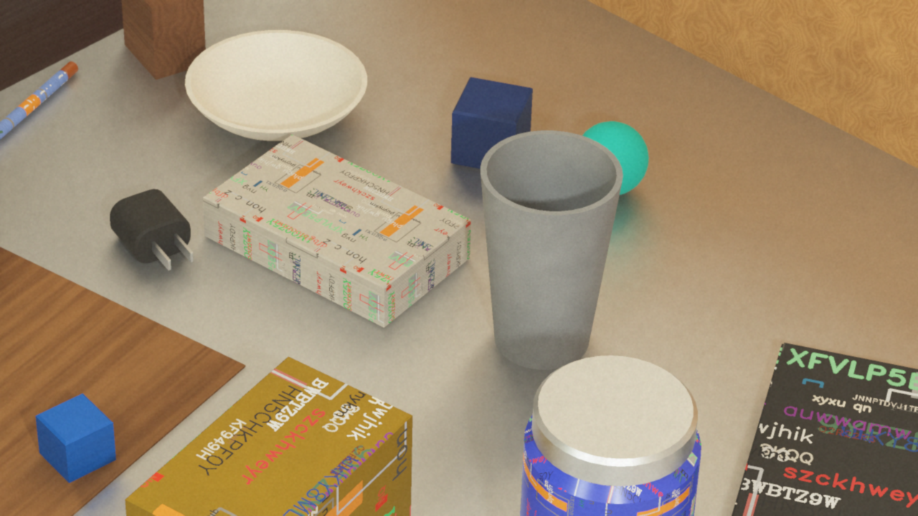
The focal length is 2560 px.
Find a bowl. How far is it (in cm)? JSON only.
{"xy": [276, 84], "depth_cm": 143.8}
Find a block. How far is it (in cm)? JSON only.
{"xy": [488, 118], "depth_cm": 136.4}
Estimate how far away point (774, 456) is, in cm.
117.7
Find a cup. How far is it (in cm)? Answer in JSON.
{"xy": [545, 245], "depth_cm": 119.9}
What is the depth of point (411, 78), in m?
1.45
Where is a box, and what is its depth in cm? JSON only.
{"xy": [337, 229], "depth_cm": 129.8}
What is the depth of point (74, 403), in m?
1.19
